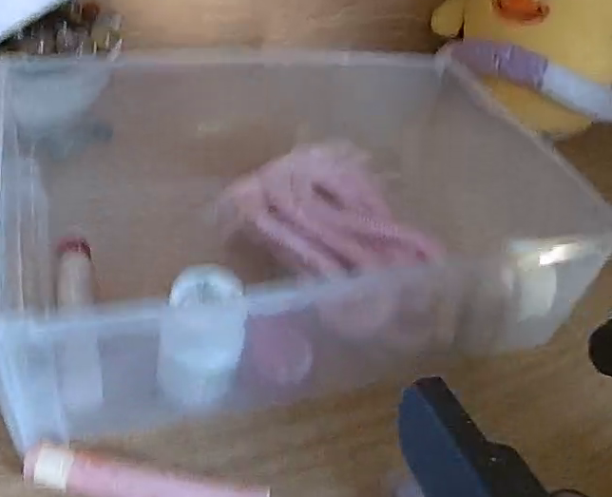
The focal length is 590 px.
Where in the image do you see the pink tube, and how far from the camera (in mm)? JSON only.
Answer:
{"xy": [145, 483], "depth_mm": 175}

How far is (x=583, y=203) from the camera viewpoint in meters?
0.256

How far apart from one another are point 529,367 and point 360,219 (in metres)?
0.111

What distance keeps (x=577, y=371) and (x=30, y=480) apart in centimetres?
25.2

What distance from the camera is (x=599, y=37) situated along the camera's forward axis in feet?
1.195

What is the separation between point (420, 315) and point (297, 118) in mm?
150

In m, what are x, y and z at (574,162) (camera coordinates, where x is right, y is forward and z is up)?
(0.221, 0.437, 0.067)

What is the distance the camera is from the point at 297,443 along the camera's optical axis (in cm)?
21.4

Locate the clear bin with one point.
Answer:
(46,221)

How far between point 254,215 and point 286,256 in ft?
0.078

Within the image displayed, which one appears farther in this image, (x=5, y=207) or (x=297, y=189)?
(x=297, y=189)

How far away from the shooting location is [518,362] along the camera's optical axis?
268 mm

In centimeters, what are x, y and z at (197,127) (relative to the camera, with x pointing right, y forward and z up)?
(-5.5, 29.2, 6.2)

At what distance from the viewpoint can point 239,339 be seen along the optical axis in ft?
0.567

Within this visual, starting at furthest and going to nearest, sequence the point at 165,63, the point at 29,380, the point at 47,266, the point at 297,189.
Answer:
the point at 297,189
the point at 165,63
the point at 47,266
the point at 29,380

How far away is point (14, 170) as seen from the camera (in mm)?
214

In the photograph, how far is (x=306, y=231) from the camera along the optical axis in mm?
266

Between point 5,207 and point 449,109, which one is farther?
point 449,109

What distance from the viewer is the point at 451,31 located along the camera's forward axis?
46.6 cm
